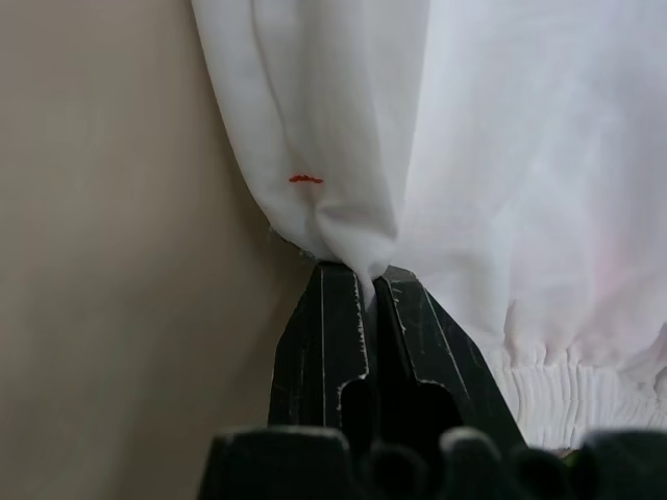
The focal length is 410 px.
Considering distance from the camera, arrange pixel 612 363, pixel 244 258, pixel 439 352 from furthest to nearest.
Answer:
pixel 612 363 > pixel 244 258 > pixel 439 352

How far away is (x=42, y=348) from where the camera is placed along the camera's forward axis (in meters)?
0.081

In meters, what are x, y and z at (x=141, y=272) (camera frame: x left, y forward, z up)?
(0.039, 0.085, -0.005)

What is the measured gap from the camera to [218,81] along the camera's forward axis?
0.250 feet

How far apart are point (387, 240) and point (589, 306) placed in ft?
0.272

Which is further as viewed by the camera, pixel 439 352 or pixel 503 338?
pixel 503 338

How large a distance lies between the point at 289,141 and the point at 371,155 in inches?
0.68

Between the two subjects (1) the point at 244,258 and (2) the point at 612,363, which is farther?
(2) the point at 612,363

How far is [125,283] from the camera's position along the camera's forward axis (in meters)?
0.085

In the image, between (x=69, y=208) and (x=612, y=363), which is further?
(x=612, y=363)

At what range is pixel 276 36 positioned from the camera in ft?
0.243

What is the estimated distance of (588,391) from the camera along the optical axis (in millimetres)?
134

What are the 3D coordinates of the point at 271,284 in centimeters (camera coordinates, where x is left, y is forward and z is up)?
(1.3, 9.6, -0.8)

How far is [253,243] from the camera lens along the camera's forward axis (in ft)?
0.299

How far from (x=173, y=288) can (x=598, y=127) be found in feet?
0.388

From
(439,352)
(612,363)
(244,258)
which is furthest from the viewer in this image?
(612,363)

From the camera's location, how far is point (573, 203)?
0.115 meters

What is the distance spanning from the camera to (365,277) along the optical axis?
0.077 metres

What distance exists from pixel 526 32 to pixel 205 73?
0.074 metres

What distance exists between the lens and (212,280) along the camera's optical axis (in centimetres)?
9.1

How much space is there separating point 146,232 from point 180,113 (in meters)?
0.025

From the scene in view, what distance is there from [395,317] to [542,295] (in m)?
0.068

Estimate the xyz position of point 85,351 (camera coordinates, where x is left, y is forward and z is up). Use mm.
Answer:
(50, 84, -21)
